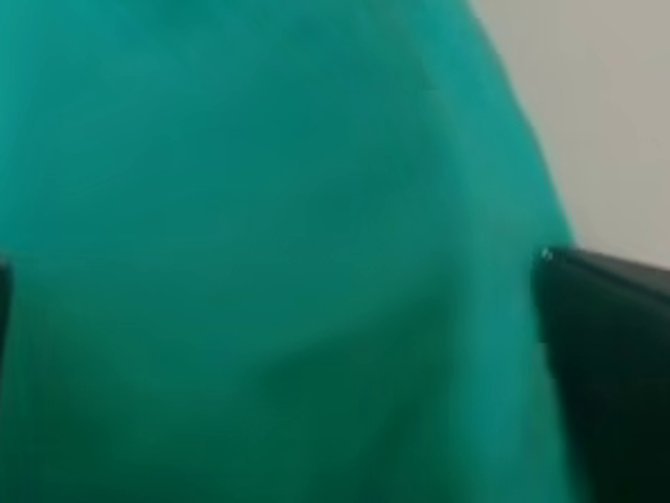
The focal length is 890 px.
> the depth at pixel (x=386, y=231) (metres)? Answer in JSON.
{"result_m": 0.10}
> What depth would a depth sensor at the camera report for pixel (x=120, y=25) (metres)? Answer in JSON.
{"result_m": 0.10}
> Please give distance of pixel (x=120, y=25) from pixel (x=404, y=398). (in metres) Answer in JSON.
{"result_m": 0.05}
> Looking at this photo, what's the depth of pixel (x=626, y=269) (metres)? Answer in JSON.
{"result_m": 0.09}
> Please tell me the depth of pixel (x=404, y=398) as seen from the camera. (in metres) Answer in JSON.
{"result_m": 0.09}
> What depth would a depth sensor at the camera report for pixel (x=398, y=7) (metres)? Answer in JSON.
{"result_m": 0.10}
